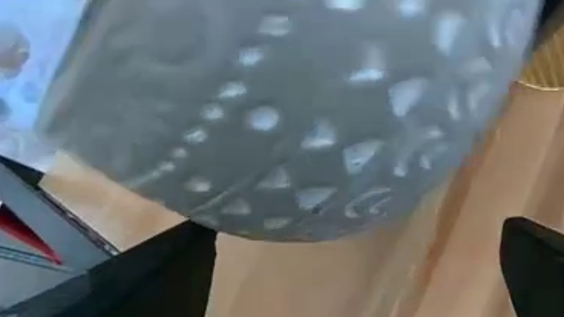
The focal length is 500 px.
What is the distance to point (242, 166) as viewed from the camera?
0.079m

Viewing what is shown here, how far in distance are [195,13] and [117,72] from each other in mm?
15

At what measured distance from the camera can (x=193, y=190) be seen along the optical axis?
3.24 inches

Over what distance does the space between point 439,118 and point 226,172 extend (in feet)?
0.119

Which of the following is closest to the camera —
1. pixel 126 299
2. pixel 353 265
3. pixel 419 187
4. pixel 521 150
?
pixel 126 299

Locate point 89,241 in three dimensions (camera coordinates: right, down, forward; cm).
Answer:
(-7.0, 3.0, 18.7)

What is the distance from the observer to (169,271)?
0.264ft

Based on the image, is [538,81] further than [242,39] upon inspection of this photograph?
Yes

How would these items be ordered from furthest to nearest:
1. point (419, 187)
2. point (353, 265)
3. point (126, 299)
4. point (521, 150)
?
point (521, 150)
point (353, 265)
point (419, 187)
point (126, 299)

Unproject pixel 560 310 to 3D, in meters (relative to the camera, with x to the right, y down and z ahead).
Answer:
(0.048, 0.026, 0.083)

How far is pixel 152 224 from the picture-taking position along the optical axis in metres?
0.192

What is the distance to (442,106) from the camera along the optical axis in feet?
0.265

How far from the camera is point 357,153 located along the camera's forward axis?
0.080 m

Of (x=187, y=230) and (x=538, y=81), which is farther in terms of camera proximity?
(x=538, y=81)

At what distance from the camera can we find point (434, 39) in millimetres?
75

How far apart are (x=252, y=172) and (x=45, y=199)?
178mm

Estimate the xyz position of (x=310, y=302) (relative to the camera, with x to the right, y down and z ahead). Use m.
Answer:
(0.009, 0.042, 0.147)

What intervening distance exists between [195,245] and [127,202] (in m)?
0.123

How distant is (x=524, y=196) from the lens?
26.4cm

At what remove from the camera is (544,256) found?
0.087 m

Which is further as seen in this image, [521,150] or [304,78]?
[521,150]

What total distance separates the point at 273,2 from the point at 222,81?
0.013m

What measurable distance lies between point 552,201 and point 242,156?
0.233 metres
